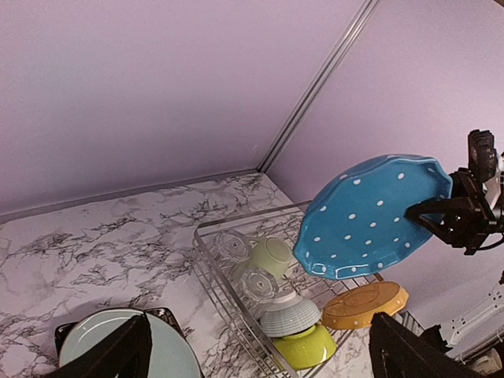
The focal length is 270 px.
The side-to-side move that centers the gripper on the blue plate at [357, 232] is 113 millimeters right.
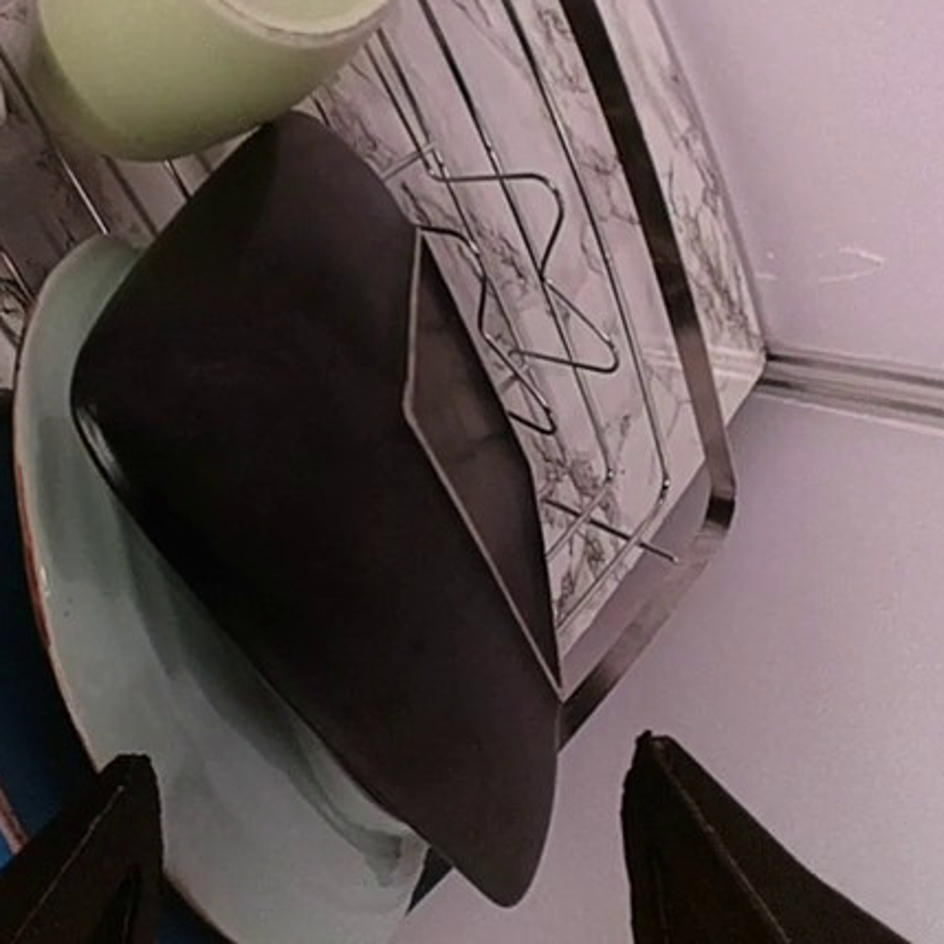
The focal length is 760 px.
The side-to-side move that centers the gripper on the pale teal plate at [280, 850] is 20 millimeters left.
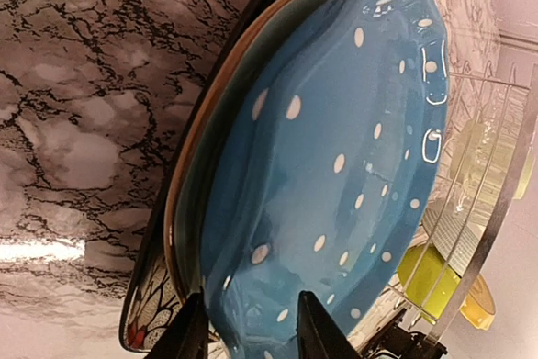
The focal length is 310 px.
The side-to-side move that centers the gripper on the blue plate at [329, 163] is 29 millimeters right.
